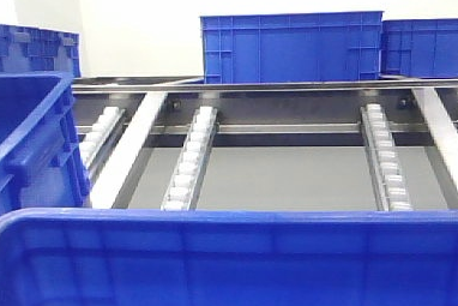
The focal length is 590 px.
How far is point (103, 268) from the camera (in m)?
0.46
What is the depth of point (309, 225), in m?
0.42
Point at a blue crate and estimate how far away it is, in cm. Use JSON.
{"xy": [314, 46], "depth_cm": 127.0}
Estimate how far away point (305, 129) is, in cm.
101.1
